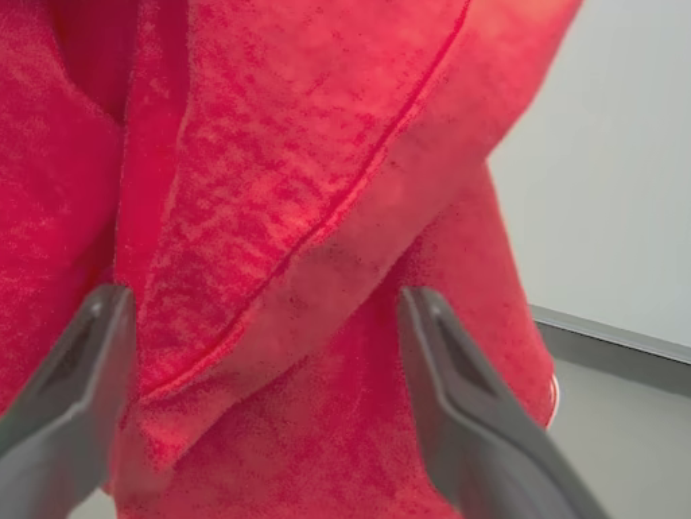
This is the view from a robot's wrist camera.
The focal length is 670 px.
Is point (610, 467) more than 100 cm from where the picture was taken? No
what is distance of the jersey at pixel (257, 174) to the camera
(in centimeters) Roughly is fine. 11 cm
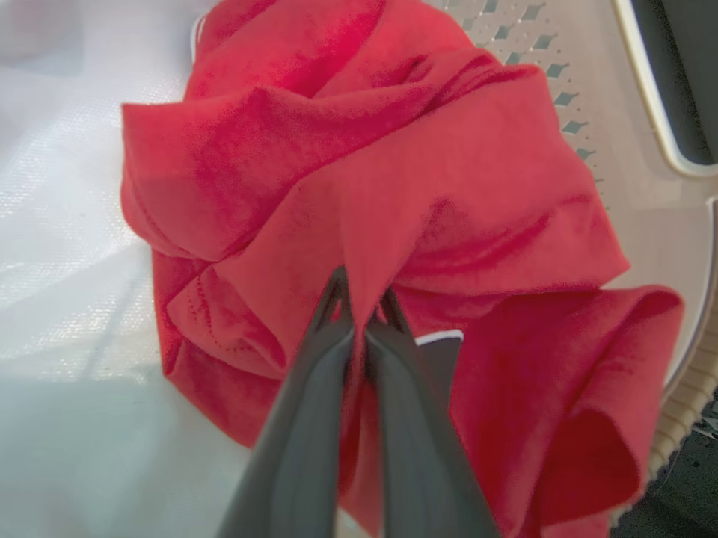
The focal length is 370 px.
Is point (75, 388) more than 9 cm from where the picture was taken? Yes
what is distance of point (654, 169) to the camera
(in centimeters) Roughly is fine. 14 cm
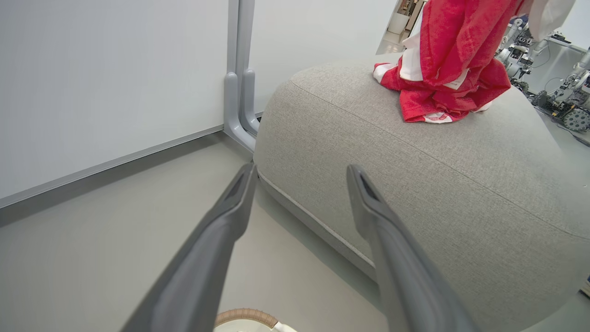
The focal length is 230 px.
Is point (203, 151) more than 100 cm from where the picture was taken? No
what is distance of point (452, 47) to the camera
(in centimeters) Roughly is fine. 29 cm
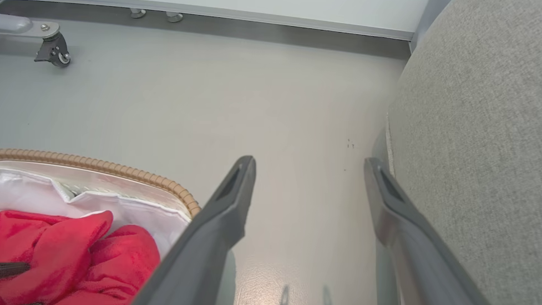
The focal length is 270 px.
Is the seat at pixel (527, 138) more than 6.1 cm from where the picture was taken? Yes
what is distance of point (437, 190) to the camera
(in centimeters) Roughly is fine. 20 cm
